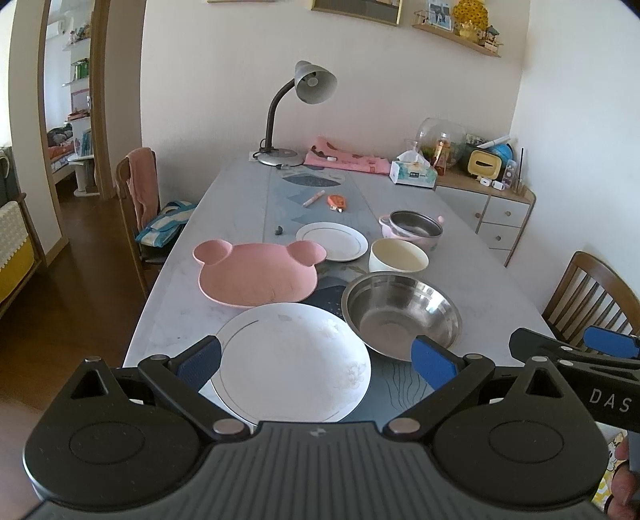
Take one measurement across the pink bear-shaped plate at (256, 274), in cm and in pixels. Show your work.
Actual size ~ 19.9 cm
Opposite edges: (199, 273), (316, 274)
Size in the image = sqrt((316 - 199)**2 + (274 - 273)**2) = 117 px
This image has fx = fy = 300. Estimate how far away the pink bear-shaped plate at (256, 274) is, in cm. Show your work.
Distance = focal length * actual size / size in the image = 300 * 19.9 / 117 = 51.0 cm
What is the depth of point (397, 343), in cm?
43.9
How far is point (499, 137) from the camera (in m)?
1.288
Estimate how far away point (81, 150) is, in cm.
219.2
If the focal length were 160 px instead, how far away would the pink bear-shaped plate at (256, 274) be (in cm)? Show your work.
Distance = focal length * actual size / size in the image = 160 * 19.9 / 117 = 27.2 cm
